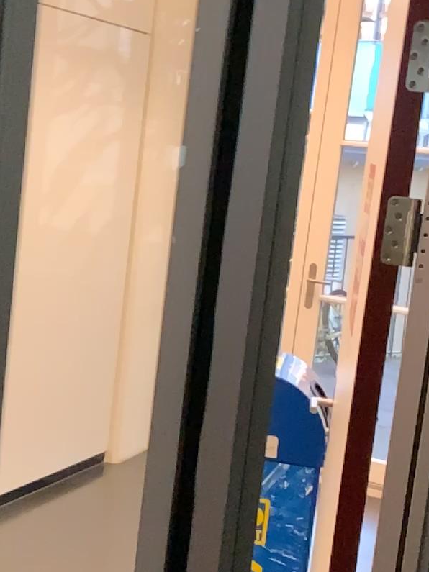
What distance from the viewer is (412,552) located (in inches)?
80.7

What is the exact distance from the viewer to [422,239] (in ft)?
6.58

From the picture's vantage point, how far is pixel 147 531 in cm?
113

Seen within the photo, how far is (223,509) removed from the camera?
43.0 inches

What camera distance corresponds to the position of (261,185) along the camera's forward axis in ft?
3.51

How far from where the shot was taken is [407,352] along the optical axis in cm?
204

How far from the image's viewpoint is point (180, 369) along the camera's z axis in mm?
1082

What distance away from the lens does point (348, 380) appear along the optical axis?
2101 millimetres
